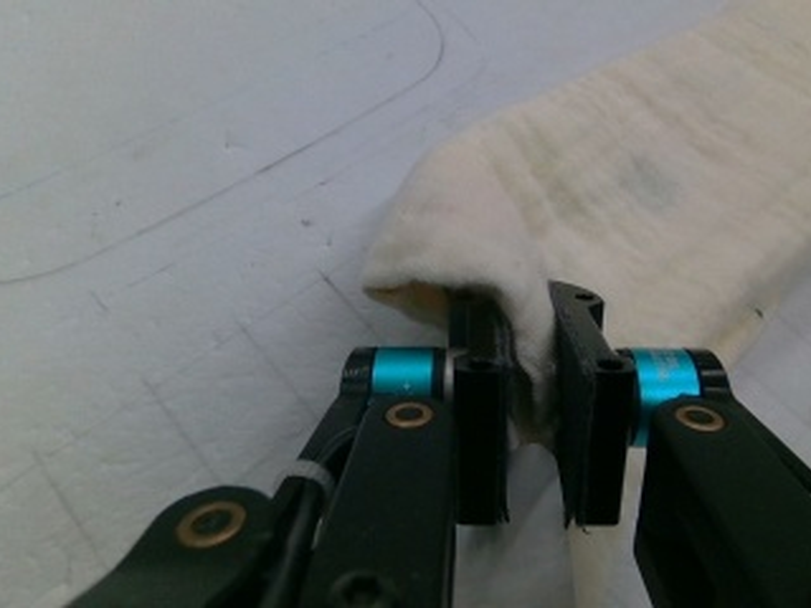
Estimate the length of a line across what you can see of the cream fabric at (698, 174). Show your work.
Actual size ~ 7.7 cm
Endpoints: (641, 52), (765, 316)
Size in pixels = sqrt((765 - 641)**2 + (316 - 52)**2) = 292 px
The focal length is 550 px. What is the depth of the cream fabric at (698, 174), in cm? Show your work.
Distance = focal length * actual size / size in pixels = 550 * 7.7 / 292 = 14.5 cm
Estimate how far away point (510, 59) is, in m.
0.17
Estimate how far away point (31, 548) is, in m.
0.09
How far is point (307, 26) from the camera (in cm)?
15.9
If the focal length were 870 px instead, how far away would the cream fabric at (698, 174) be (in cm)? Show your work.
Distance = focal length * actual size / size in pixels = 870 * 7.7 / 292 = 22.9 cm
